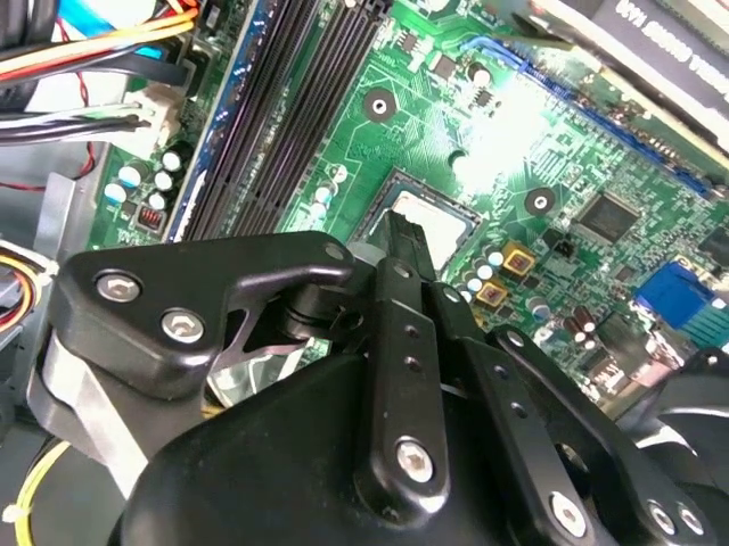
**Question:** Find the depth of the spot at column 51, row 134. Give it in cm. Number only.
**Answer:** 12.0

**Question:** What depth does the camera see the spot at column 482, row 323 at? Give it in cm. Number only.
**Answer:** 21.1

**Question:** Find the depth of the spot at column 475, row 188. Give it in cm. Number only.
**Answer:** 17.9

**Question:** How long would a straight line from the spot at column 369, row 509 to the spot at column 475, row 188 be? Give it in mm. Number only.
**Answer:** 142

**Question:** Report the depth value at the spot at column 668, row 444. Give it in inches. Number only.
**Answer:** 6.6

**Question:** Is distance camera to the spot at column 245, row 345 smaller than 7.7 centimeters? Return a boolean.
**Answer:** false

